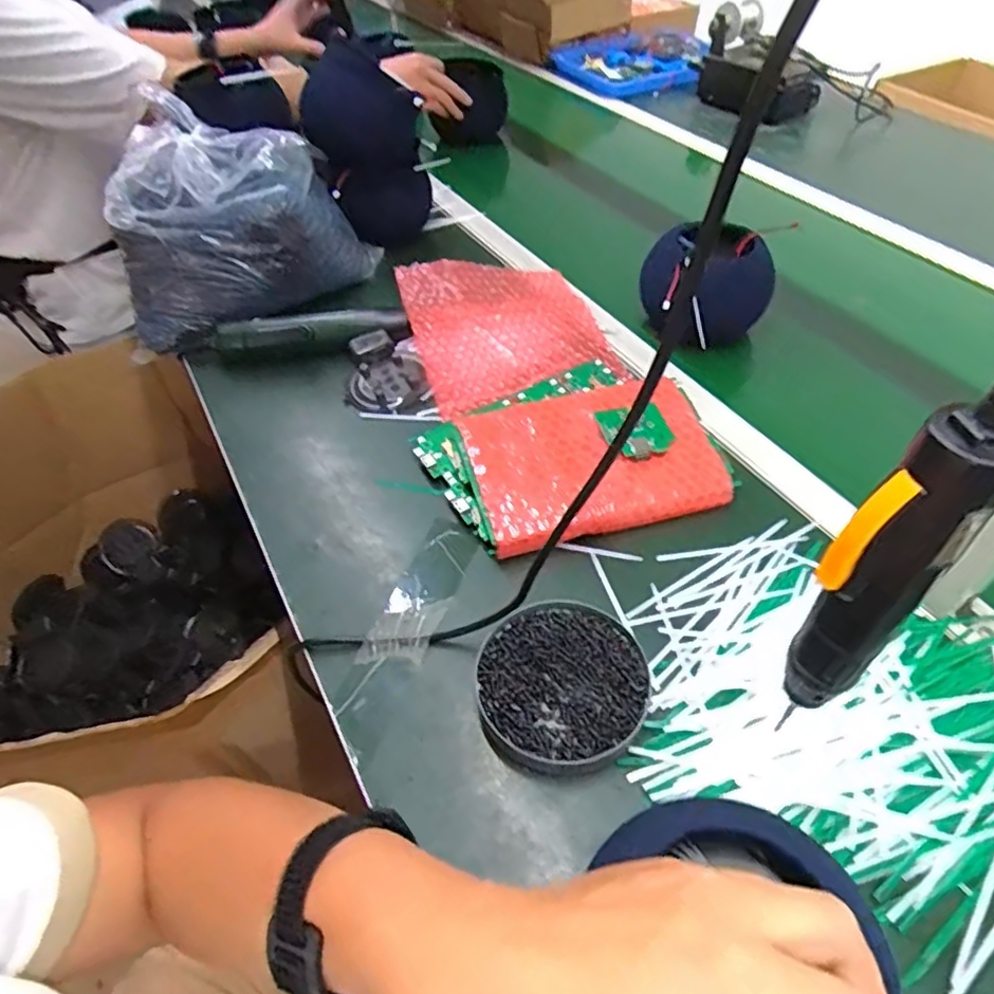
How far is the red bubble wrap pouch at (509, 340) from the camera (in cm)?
70.6
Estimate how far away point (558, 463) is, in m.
0.53
